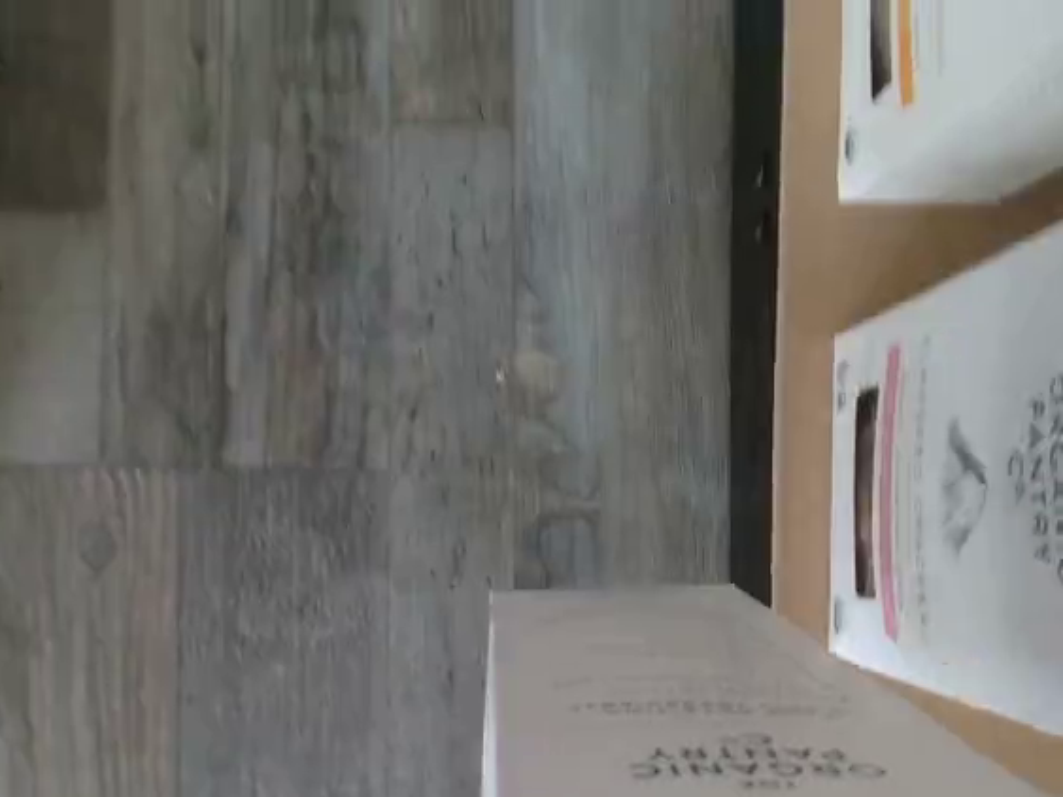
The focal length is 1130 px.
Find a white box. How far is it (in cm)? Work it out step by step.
Position in the image: (946, 416)
Endpoints: (946, 282), (946, 695)
Apparent size = 695 - 282 = 413 px
Actual size: about 11.8 cm
Depth = focal length * actual size / apparent size = 1130 * 11.8 / 413 = 32.3 cm
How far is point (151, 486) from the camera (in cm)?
48.3
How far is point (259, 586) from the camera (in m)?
0.48
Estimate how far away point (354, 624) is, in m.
0.49
